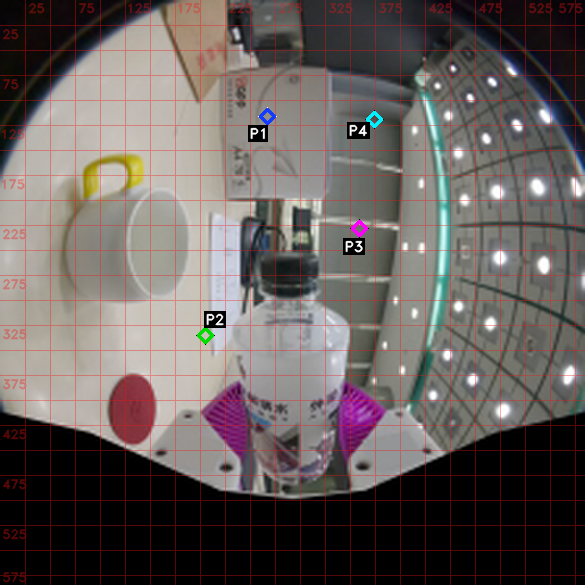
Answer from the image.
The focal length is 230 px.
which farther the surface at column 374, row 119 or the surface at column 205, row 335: surface at column 374, row 119
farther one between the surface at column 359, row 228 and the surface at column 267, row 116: surface at column 359, row 228
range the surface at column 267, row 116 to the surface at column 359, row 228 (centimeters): 492
